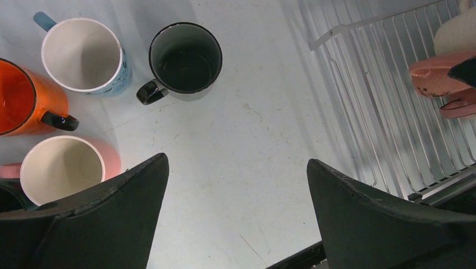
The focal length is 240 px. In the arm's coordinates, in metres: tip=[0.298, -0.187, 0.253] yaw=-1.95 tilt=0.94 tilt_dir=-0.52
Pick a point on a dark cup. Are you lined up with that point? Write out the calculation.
Dark cup: pixel (186, 56)
Going straight down, the gripper lands at: (209, 153)
Offset right in the picture ~ -0.037 m
Offset up in the picture ~ 0.153 m
Picture right, in the arm's axes = (cos(yaw), sin(yaw)) = (cos(-1.95), sin(-1.95)) = (-0.370, -0.929)
Picture up, in the arm's axes = (-sin(yaw), cos(yaw)) = (0.929, -0.370)
Move = offset right * picture right + offset up * picture up = -0.037 * (-0.370, -0.929) + 0.153 * (0.929, -0.370) = (0.156, -0.022) m
Target = tip + move = (0.298, -0.187) + (0.156, -0.022) = (0.454, -0.209) m
Distance to move = sqrt(0.156**2 + (-0.022)**2) = 0.158 m
Lined up (within 0.02 m)? 0.158 >= 0.02, so no
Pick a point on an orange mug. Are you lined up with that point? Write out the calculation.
Orange mug: pixel (42, 116)
Going straight down, the gripper lands at: (209, 153)
Offset right in the picture ~ -0.198 m
Offset up in the picture ~ 0.047 m
Picture right, in the arm's axes = (cos(yaw), sin(yaw)) = (cos(-1.95), sin(-1.95)) = (-0.370, -0.929)
Picture up, in the arm's axes = (-sin(yaw), cos(yaw)) = (0.929, -0.370)
Move = offset right * picture right + offset up * picture up = -0.198 * (-0.370, -0.929) + 0.047 * (0.929, -0.370) = (0.117, 0.167) m
Target = tip + move = (0.298, -0.187) + (0.117, 0.167) = (0.415, -0.020) m
Distance to move = sqrt(0.117**2 + 0.167**2) = 0.204 m
Lined up (within 0.02 m)? 0.204 >= 0.02, so no
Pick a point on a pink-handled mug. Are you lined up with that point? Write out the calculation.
Pink-handled mug: pixel (70, 162)
Going straight down, the gripper lands at: (209, 153)
Offset right in the picture ~ -0.193 m
Offset up in the picture ~ -0.011 m
Picture right, in the arm's axes = (cos(yaw), sin(yaw)) = (cos(-1.95), sin(-1.95)) = (-0.370, -0.929)
Picture up, in the arm's axes = (-sin(yaw), cos(yaw)) = (0.929, -0.370)
Move = offset right * picture right + offset up * picture up = -0.193 * (-0.370, -0.929) + (-0.011) * (0.929, -0.370) = (0.061, 0.183) m
Target = tip + move = (0.298, -0.187) + (0.061, 0.183) = (0.359, -0.004) m
Distance to move = sqrt(0.061**2 + 0.183**2) = 0.193 m
Lined up (within 0.02 m)? 0.193 >= 0.02, so no
